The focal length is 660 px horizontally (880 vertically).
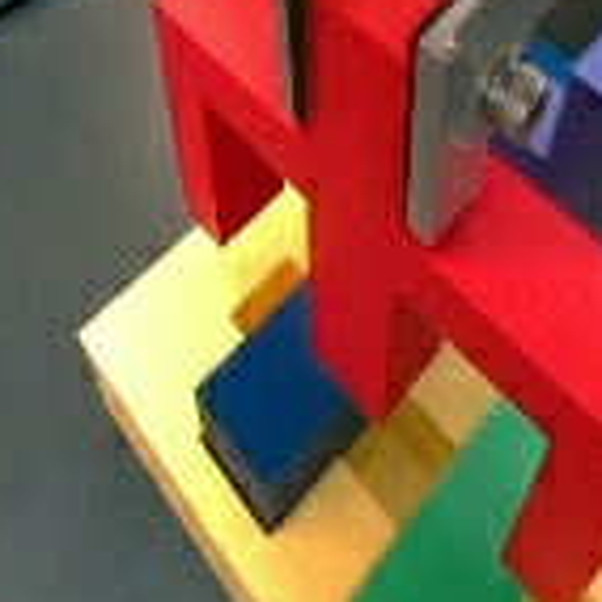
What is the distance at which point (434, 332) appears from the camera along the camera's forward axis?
0.193 metres

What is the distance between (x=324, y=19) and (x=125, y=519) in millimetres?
208

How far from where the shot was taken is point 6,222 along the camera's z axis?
358 millimetres

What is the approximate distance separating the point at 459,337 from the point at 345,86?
0.158 ft

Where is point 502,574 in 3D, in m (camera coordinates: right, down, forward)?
(0.060, 0.061, 0.193)

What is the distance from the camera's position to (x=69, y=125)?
388 millimetres

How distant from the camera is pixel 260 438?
0.213 meters

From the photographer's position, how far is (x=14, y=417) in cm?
30.9

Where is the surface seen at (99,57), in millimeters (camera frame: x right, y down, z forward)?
(-124, -113, 412)

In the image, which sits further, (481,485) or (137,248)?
(137,248)

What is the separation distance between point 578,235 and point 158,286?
0.176m

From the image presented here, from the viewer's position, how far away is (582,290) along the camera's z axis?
137mm

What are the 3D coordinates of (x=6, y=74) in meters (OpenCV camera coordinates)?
(-0.178, -0.103, 0.407)

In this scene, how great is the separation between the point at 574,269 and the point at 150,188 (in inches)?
10.64

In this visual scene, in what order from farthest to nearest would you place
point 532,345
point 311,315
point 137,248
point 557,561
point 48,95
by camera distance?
point 48,95, point 137,248, point 311,315, point 557,561, point 532,345

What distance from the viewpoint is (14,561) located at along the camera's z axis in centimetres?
28.1

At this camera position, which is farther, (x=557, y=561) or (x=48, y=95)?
(x=48, y=95)

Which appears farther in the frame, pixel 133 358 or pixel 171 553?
pixel 171 553

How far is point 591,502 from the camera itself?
0.136 m

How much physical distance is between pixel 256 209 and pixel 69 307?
14.2 centimetres

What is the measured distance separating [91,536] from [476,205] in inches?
8.19

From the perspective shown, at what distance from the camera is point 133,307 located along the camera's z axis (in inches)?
10.57

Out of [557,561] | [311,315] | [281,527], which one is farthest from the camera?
[281,527]
